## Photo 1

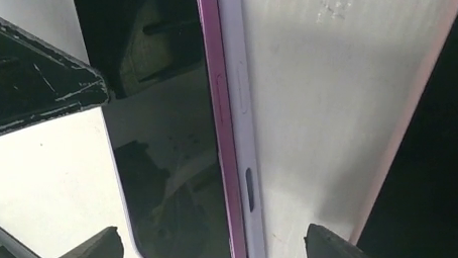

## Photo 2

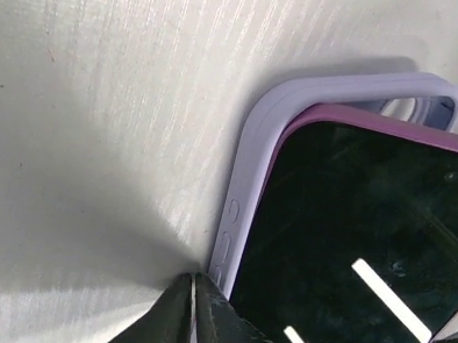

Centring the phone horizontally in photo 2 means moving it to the left.
